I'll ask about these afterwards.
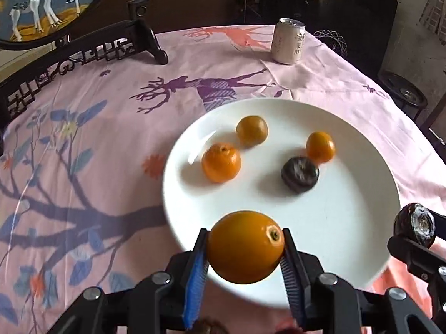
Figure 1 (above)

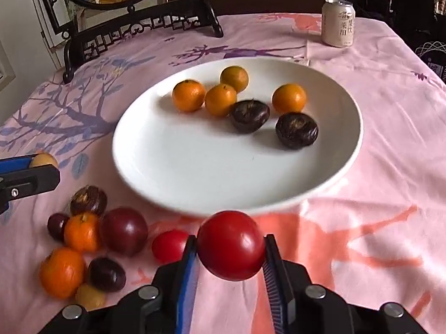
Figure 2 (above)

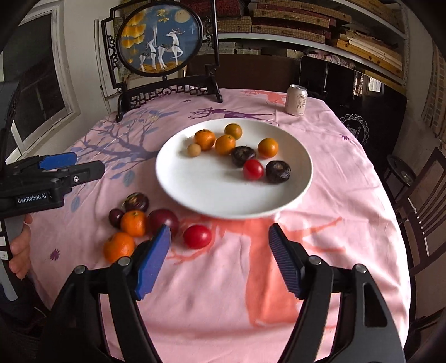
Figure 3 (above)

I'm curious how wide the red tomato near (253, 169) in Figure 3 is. 3 cm.
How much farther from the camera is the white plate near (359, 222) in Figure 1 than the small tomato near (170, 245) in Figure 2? 6 cm.
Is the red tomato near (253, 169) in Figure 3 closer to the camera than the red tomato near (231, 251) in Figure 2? No.
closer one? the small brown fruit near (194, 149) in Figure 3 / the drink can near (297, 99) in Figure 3 The small brown fruit.
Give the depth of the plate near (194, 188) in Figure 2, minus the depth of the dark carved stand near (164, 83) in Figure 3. -29 cm.
